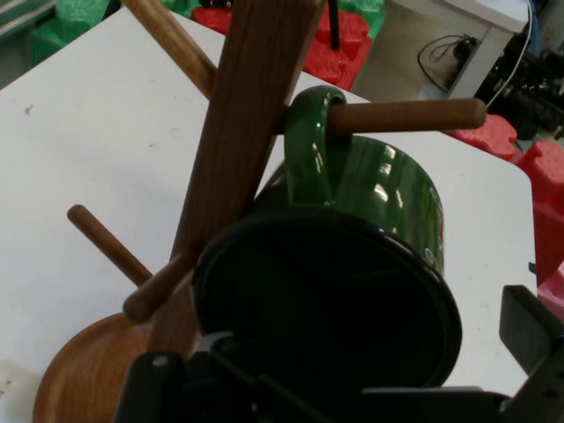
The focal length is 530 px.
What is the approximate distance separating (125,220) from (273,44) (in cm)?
36.2

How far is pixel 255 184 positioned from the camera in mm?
189

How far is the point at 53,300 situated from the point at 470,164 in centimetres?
52.9

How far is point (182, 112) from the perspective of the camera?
1.999 feet

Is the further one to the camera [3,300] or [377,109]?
[3,300]

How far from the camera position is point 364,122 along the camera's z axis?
165 mm

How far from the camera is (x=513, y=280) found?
57.2 centimetres

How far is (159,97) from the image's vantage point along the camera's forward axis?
2.022ft

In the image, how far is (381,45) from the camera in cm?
218.6

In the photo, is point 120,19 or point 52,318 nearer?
point 52,318

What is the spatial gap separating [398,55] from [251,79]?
2145mm

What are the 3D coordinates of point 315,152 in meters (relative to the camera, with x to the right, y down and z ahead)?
(0.010, -0.018, 0.161)

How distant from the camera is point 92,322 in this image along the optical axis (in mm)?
405

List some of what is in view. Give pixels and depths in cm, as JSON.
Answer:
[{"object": "mug", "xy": [379, 184], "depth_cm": 17.1}]

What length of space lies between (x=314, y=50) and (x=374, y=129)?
80.9cm

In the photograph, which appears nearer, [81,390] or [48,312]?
[81,390]

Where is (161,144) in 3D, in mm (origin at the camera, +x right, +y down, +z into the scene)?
(-128, -71, 565)

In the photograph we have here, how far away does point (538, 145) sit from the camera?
2.886 feet
